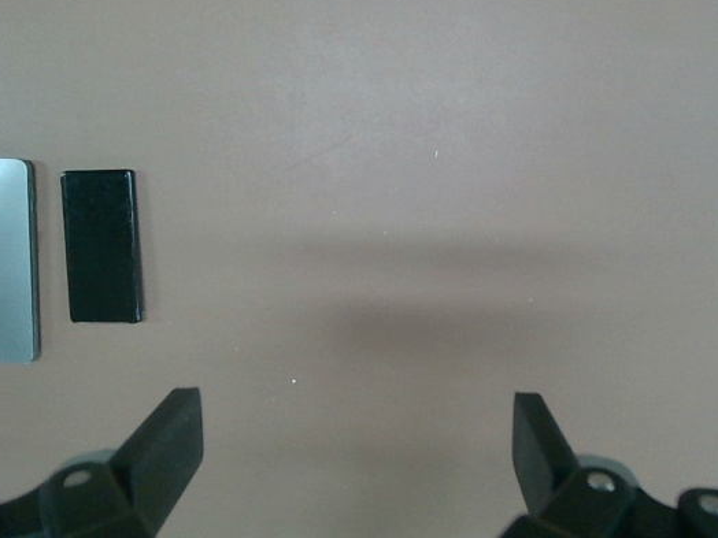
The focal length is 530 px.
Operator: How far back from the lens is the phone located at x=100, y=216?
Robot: The depth is 20.9 inches.
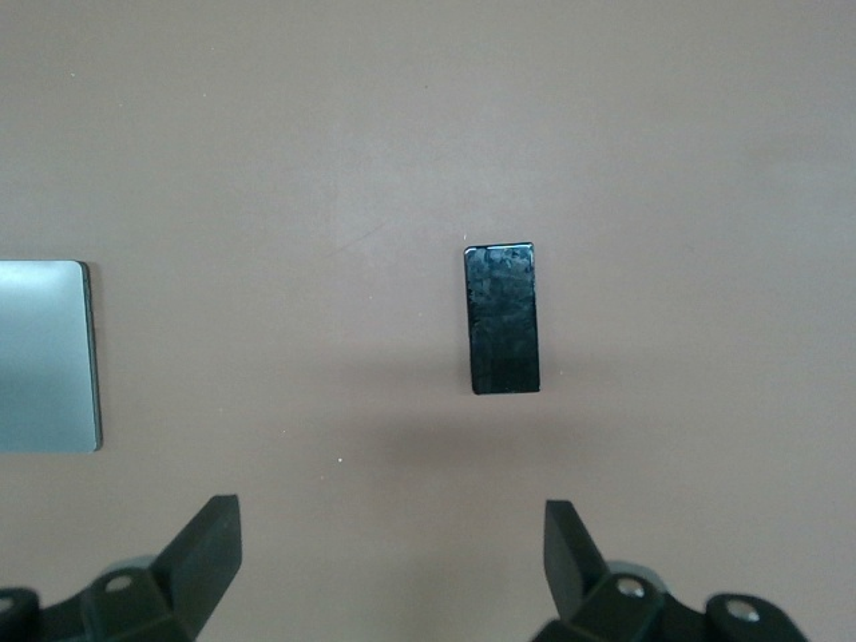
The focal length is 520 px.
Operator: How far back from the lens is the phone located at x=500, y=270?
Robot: The depth is 20.9 inches.
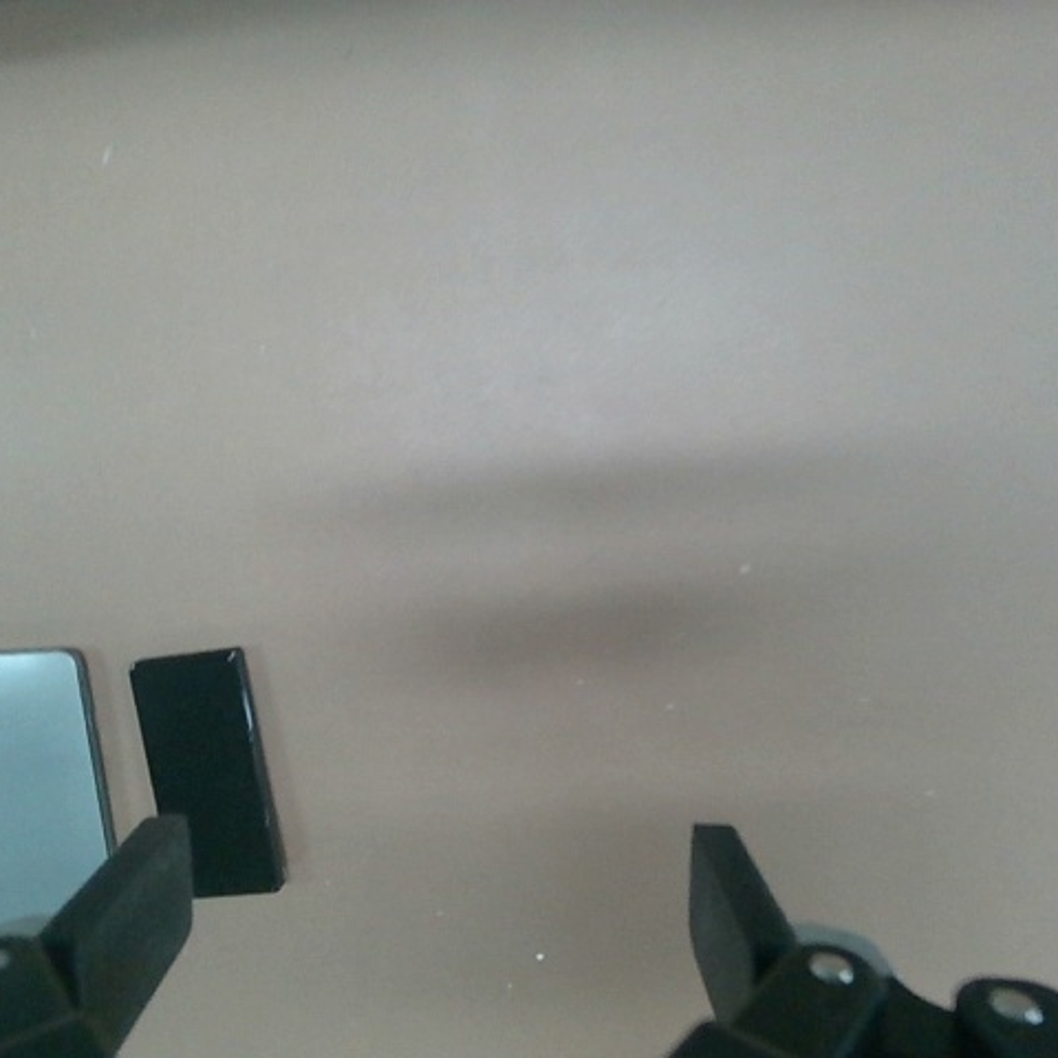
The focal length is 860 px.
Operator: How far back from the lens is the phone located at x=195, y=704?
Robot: The depth is 20.5 inches.
